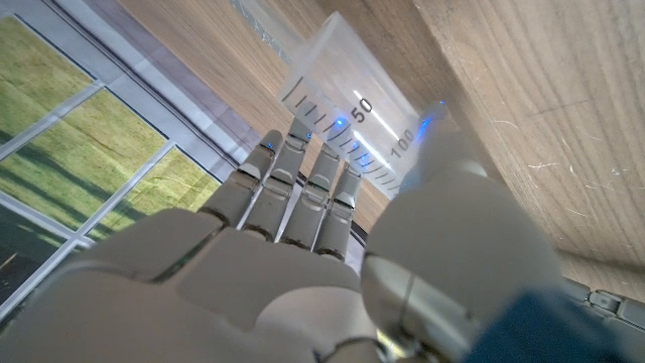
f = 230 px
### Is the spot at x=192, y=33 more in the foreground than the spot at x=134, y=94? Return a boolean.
true

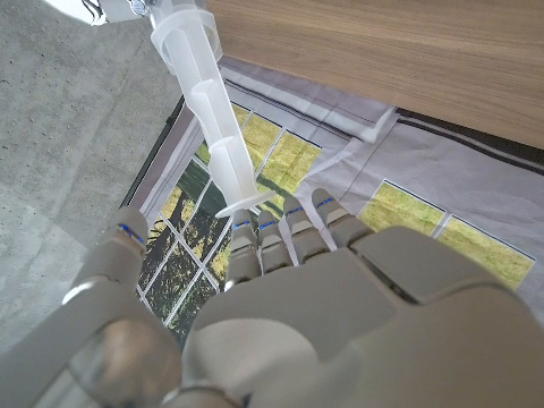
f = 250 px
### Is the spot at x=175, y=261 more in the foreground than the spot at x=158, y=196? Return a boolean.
true

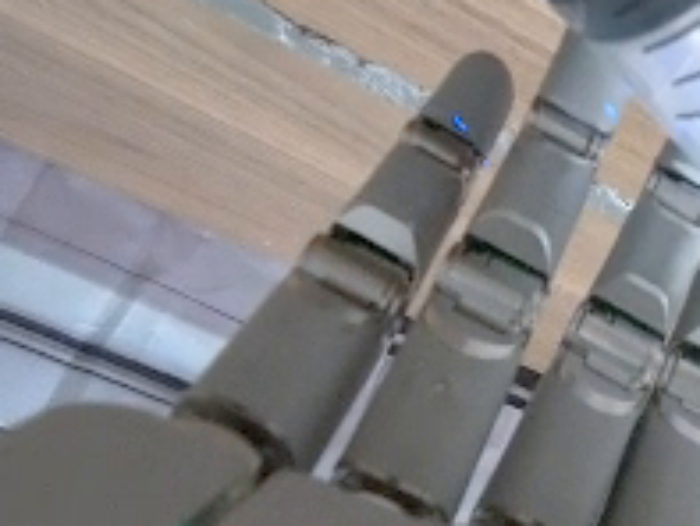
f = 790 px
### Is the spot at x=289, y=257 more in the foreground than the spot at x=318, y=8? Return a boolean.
false

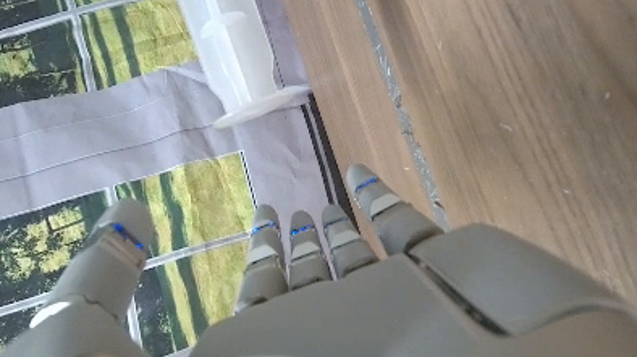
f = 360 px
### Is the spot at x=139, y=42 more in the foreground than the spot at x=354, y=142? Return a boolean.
false

